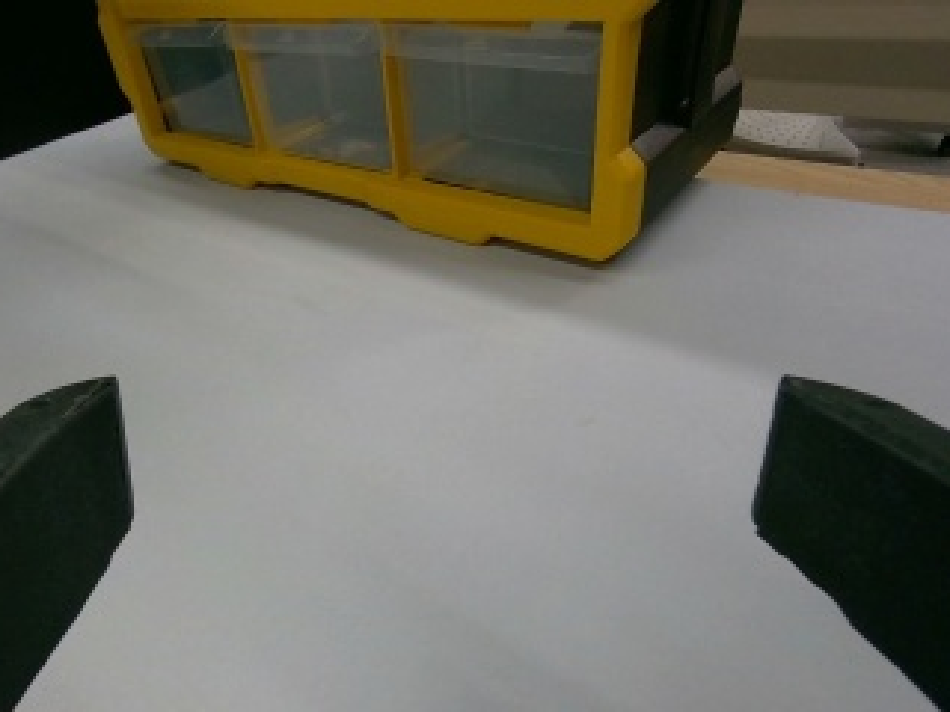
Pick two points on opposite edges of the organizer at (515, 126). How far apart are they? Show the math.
True size ~ 40.7 cm
Edge pixels: (143, 130), (731, 130)
Size in the image = 731 - 143 = 588 px
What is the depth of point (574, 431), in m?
0.223
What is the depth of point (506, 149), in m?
0.313
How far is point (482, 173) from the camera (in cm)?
33.0
